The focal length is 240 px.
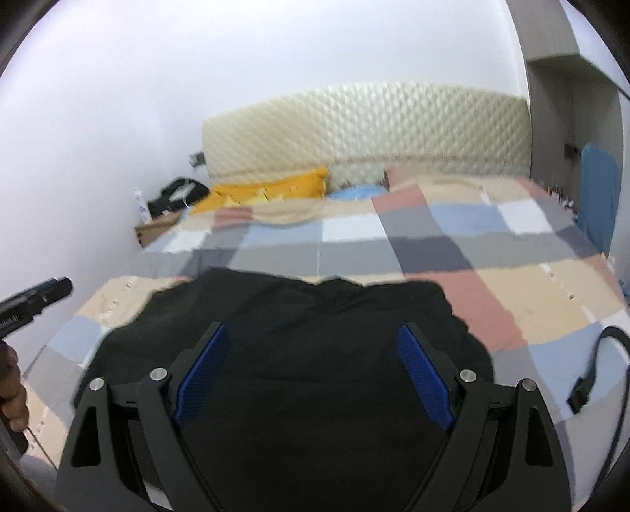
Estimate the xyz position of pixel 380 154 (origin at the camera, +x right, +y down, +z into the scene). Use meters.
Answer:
(0.298, -0.464, 0.959)

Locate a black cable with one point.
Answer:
(592,369)

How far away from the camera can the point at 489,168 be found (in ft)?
2.663

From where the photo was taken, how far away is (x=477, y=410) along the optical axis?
0.050 meters

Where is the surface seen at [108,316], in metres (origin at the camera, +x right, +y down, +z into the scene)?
(-0.549, 0.151, 0.471)

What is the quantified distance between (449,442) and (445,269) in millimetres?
501

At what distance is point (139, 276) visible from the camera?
66.5 centimetres

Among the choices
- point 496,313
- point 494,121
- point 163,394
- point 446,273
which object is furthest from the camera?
point 494,121

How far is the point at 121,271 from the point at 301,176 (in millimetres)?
850

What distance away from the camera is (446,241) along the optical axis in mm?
556

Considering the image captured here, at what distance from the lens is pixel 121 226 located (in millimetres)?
1119

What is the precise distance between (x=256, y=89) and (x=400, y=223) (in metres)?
0.997

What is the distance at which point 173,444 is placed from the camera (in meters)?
0.040

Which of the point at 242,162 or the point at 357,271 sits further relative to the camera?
the point at 242,162

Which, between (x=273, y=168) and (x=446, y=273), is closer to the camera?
(x=446, y=273)

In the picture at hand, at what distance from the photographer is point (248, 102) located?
1047mm

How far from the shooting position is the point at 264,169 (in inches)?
44.60

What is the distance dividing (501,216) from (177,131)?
1743mm
